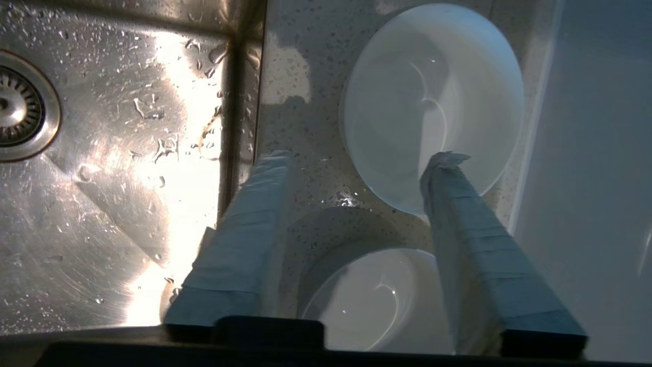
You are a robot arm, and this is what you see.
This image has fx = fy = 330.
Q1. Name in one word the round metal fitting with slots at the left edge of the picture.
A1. Drain

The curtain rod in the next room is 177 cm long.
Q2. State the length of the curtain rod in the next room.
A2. The curtain rod is 177 cm long.

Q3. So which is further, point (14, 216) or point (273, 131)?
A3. Point (14, 216)

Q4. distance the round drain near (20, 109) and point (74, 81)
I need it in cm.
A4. 5.9 centimetres

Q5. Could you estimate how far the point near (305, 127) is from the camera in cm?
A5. 20.6 centimetres

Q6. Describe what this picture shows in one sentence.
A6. A gripper with two tape-wrapped fingers is held over a speckled countertop with two white, rounded dishes, beside a wet metal sink.

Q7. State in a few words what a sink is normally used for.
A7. Washing things with water

